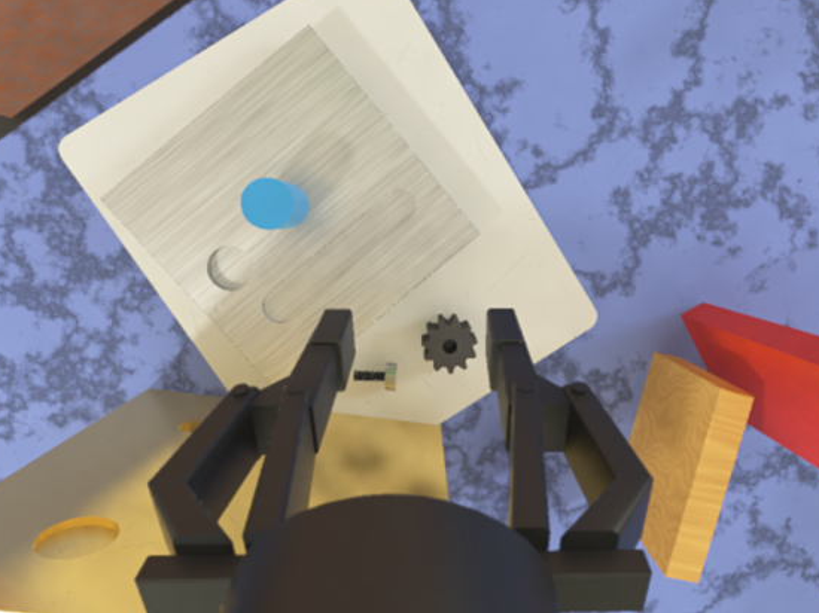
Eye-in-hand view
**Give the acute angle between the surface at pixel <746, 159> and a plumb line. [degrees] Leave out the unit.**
90

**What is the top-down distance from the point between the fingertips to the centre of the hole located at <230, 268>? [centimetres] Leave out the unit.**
12

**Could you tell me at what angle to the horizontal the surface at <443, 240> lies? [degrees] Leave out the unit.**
0

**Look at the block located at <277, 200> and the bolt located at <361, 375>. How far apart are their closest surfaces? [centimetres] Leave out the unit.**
2

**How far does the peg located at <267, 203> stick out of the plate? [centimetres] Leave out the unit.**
4

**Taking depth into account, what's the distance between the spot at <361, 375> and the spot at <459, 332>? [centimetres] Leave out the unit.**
7

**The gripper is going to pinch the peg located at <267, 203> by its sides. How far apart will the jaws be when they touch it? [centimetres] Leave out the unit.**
3

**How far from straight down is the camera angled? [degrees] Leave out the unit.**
9

